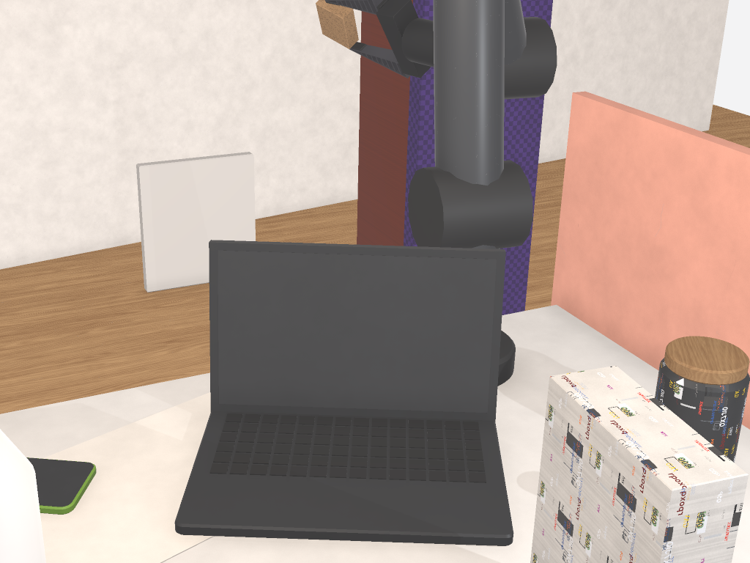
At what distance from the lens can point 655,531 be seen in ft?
2.132

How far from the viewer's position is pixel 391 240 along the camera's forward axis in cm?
332.9

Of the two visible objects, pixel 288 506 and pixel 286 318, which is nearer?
pixel 288 506

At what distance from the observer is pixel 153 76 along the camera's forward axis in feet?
12.516

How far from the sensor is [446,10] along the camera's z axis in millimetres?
1069

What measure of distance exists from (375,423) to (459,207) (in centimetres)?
24.3

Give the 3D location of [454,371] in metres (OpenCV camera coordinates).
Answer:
(0.083, 0.093, 1.079)

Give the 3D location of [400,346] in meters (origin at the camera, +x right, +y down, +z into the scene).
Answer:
(0.026, 0.067, 1.074)

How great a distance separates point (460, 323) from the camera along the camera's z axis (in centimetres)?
106.7

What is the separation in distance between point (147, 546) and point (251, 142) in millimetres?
3352

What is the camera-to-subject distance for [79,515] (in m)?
0.942

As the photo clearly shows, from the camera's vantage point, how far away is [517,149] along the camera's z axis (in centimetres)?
283.8

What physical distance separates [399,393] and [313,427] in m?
0.096

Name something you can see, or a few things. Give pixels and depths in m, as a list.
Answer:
- box [338,23]: 1.462 m

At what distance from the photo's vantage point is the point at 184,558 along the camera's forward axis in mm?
892

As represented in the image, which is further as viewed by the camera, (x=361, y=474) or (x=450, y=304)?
(x=450, y=304)

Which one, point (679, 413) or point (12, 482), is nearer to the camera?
point (12, 482)

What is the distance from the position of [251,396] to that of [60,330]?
7.718 ft
